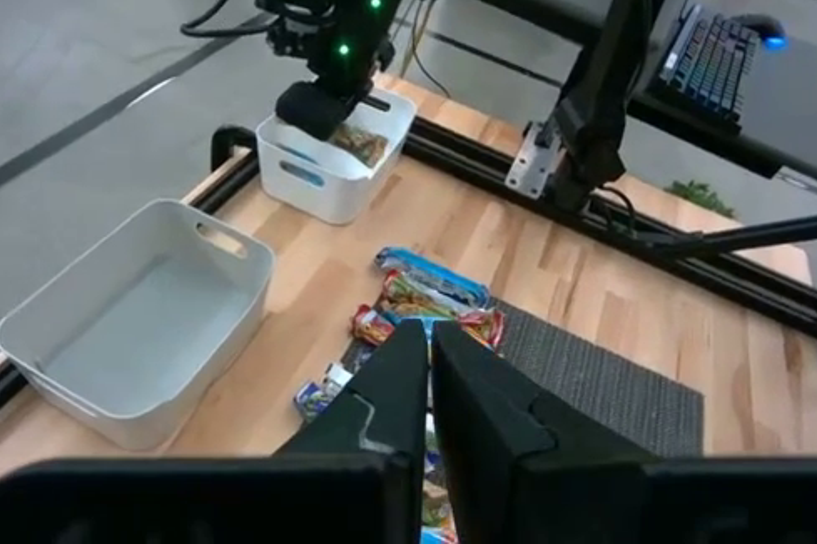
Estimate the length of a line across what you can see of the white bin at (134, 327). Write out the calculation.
Physical size ≈ 15.4 cm
Edge pixels: (78, 259), (220, 374)
Size in pixels = √((220 - 78)² + (374 - 259)²) = 183 px
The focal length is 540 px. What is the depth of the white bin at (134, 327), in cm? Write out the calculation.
Distance = focal length · physical size / size in pixels = 540 · 15.4 / 183 = 45.4 cm
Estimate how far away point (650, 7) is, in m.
0.530
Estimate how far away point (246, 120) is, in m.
2.113
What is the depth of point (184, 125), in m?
2.031
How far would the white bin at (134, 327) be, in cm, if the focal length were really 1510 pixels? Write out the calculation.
Distance = focal length · physical size / size in pixels = 1510 · 15.4 / 183 = 127.1 cm
